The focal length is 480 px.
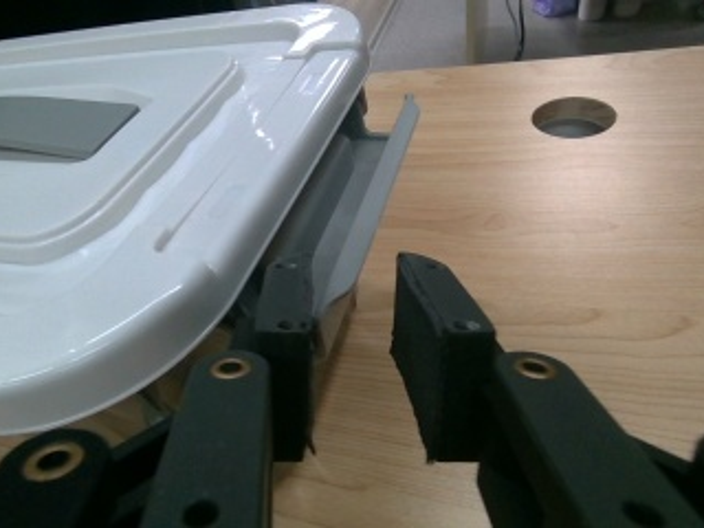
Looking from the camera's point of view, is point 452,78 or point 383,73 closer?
point 452,78

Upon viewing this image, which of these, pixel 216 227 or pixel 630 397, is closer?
pixel 216 227

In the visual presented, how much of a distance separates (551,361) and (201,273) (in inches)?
2.43

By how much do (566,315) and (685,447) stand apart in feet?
0.214

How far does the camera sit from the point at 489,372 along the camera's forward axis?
76mm

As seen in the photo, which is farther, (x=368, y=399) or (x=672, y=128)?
(x=672, y=128)

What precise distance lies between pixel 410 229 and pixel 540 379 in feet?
0.687

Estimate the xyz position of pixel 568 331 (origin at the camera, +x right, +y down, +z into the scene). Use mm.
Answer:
(94, 29, 217)

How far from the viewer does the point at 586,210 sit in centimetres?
26.5

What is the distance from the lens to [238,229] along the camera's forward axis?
0.317 feet

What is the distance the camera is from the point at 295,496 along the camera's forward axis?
0.185 meters

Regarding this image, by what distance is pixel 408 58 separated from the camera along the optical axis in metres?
1.840

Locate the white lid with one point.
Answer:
[73,210]

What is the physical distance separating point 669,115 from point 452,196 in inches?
5.77

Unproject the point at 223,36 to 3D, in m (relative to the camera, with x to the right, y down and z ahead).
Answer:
(-0.056, -0.099, 0.204)

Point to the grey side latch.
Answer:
(368, 192)

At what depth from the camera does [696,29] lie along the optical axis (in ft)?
5.240

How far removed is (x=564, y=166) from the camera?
29.2 cm

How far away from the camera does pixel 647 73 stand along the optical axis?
0.343m
